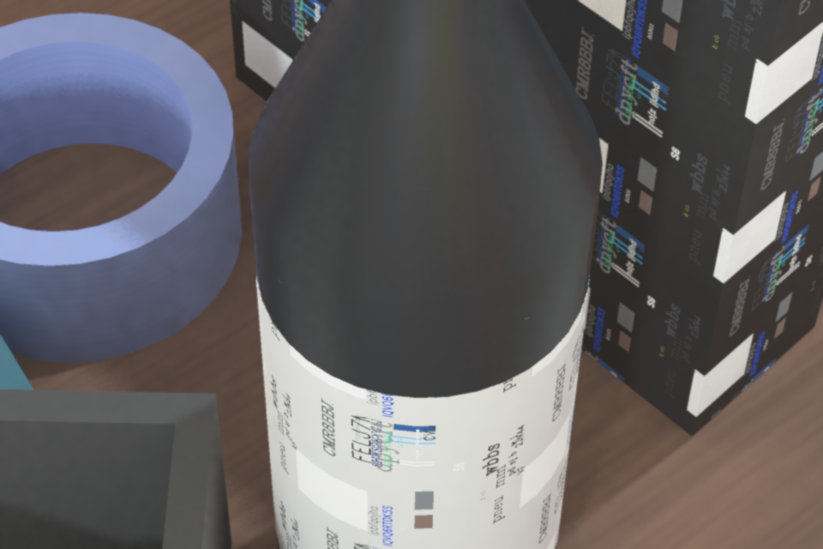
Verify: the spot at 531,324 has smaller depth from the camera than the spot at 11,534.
Yes.
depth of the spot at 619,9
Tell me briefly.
Looks like 544 mm.
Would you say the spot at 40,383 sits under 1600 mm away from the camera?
Yes.
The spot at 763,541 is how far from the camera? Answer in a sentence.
The depth is 619 mm.
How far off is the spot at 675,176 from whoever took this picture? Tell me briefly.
568 mm, roughly.
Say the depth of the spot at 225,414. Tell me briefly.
Roughly 644 mm from the viewpoint.
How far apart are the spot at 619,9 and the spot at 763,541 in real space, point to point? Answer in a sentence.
They're about 169 mm apart.
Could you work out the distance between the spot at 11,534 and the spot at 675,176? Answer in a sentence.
I get 208 mm.
